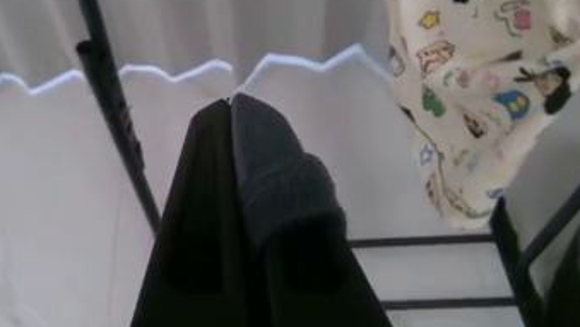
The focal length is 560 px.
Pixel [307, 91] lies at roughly 1.55 meters from the camera.
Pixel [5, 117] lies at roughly 1.46 meters from the camera.
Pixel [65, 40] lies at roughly 1.42 meters from the camera.
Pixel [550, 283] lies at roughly 1.27 meters from the camera.
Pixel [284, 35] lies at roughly 1.52 meters from the camera.
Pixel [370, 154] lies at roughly 1.45 meters from the camera.
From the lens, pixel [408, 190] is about 1.39 meters away.
